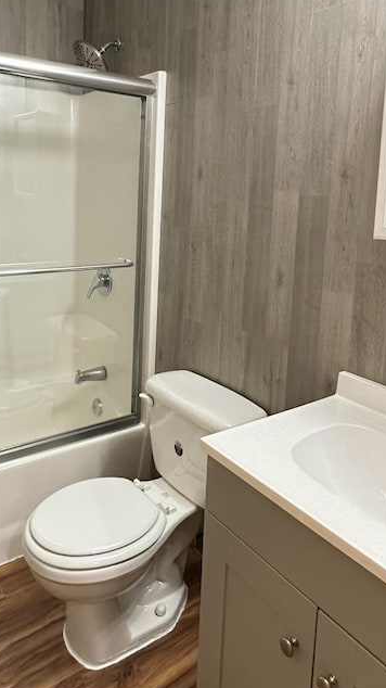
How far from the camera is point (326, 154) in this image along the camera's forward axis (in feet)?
4.57

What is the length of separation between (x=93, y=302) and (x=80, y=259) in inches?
7.8

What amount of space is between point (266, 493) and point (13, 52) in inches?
85.9

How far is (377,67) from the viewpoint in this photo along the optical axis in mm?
1237

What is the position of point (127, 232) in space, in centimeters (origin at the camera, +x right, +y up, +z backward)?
(-28, 48, -217)

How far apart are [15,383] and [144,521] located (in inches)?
40.2

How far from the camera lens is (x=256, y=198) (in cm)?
163

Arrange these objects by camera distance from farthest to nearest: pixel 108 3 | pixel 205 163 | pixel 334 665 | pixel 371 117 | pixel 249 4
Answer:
1. pixel 108 3
2. pixel 205 163
3. pixel 249 4
4. pixel 371 117
5. pixel 334 665

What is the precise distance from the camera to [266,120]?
60.9 inches

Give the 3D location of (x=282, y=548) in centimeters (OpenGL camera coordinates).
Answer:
(17, -37, -108)

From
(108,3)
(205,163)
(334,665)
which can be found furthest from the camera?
(108,3)

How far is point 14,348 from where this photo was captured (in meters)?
2.40

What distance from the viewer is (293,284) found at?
1565 millimetres

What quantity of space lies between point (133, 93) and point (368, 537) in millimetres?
1736

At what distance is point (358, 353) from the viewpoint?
143cm

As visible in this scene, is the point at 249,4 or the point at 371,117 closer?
the point at 371,117

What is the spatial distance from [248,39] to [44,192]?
1171 mm

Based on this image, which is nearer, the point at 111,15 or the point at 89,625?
the point at 89,625

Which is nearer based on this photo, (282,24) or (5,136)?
(282,24)

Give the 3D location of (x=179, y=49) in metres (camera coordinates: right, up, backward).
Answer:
(-0.05, 1.10, -1.82)

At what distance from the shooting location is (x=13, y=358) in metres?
2.40

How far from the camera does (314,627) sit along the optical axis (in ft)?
3.37

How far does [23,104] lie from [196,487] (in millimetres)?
1593
